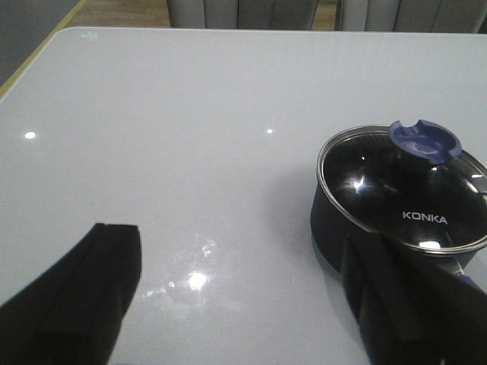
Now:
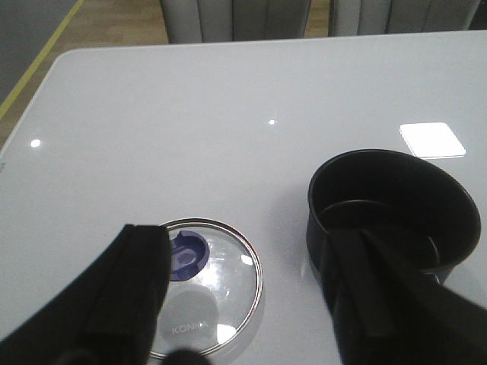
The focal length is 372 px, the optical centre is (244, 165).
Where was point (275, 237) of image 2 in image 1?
[274, 218]
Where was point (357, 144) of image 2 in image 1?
hidden
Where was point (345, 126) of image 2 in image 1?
[352, 114]
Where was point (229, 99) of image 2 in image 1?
[231, 82]
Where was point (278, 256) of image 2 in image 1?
[277, 237]
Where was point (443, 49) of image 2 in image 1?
[452, 49]
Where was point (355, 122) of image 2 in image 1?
[362, 111]
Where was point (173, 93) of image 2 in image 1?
[173, 74]
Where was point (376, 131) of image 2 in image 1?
[383, 121]
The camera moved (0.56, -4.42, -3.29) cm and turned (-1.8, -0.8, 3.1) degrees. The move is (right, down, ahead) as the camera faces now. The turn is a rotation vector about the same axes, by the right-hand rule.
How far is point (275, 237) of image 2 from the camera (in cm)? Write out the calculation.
Match in image 1: (274, 218)
Lens distortion: small
Corrected for the turn = (274, 218) rotated by (1.8, 0.8, -3.1) degrees = (282, 204)
Shift in y = 204 − 237 = -33 px
Pixels from centre = 204 − 165 = 39 px
Depth = (focal length × move down − pixels from centre × move ahead) / shift = (372 × (-4.42) − 39 × (-3.29)) / (-33) = (-1644.24 − (-128.31)) / (-33) = -1515.93 / (-33) = 45.9 cm
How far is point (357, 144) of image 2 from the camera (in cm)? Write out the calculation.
Match in image 1: hidden, so can't triangulate
Estimated depth ≈ 59.2 cm
